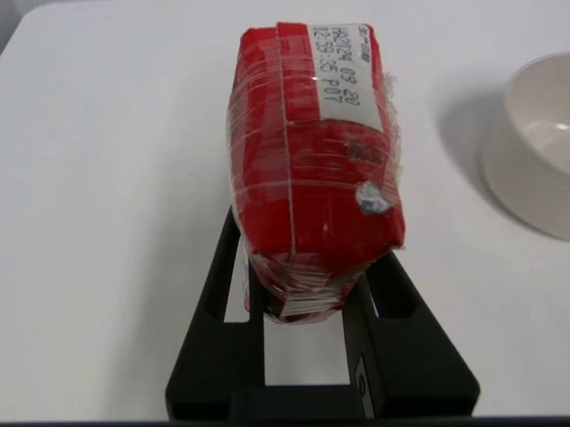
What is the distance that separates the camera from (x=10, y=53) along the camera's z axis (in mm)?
353

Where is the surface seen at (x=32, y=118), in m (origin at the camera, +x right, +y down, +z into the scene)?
(-0.205, -0.078, 0.302)

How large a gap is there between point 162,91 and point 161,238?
14.7cm

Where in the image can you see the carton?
(314, 161)

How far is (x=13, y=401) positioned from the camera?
184 millimetres

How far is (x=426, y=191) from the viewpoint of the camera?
0.259 metres

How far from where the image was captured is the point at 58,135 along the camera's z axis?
0.953ft

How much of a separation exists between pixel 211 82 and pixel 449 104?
19.6cm

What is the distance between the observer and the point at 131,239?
0.779 feet

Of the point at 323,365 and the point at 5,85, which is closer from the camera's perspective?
the point at 323,365

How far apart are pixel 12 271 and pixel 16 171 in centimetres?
8.5

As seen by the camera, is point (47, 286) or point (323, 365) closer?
point (323, 365)

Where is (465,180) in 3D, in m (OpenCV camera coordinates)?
(0.122, -0.022, 0.264)

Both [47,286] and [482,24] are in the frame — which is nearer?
[47,286]

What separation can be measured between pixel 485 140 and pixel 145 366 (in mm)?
272

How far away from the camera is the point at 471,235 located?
0.239 metres

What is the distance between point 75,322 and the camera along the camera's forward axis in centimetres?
20.7

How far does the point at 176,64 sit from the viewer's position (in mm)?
340
